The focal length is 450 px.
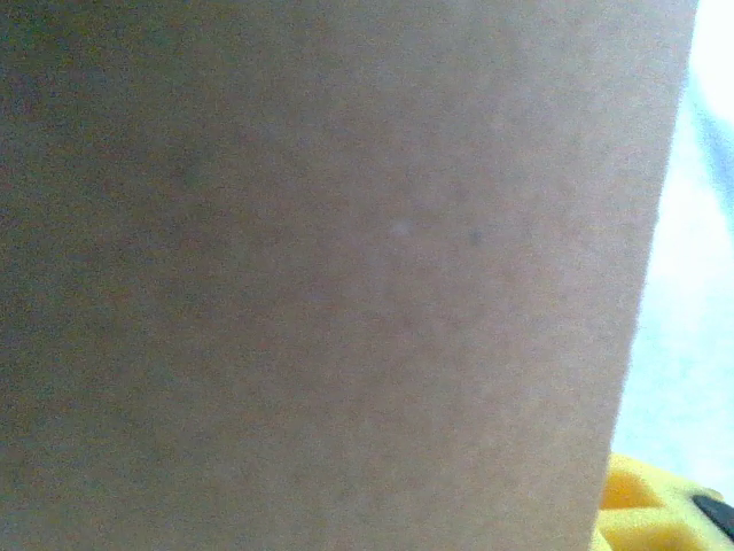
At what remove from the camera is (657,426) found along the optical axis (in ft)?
1.273

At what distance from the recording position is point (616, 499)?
65 millimetres

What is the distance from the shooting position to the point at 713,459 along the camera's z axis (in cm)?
39.1

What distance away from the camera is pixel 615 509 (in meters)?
0.064

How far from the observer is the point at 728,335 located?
17.05 inches

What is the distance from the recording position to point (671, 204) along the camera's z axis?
464mm

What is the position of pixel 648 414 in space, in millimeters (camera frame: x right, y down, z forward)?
(245, 117, 389)

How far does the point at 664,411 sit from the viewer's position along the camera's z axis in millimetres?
393

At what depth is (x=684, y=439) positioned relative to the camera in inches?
15.35

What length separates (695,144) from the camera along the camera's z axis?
49.1 centimetres
